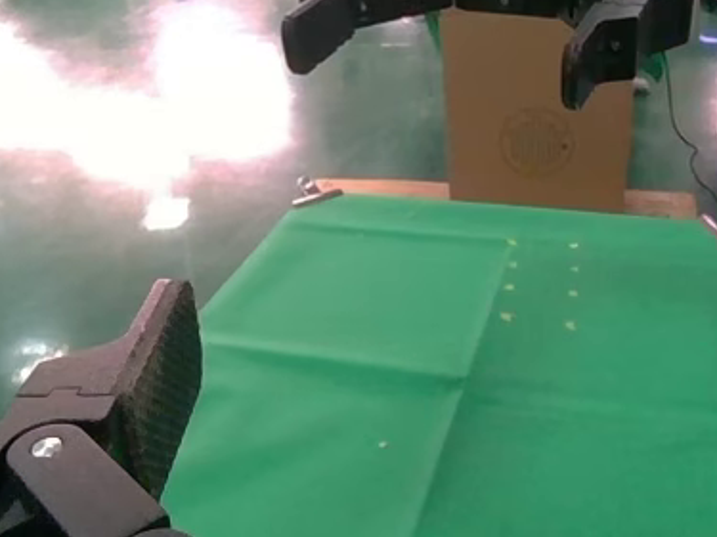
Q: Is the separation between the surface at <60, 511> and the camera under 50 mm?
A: no
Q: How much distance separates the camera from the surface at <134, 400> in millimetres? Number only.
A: 125
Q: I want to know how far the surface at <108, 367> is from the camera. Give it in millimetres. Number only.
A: 130
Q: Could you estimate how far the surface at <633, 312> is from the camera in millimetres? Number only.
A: 884
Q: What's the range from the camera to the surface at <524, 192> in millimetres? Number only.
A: 1723
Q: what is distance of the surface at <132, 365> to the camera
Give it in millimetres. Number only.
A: 129
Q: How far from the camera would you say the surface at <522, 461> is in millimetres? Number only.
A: 726
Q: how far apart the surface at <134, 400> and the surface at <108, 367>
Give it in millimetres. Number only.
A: 9
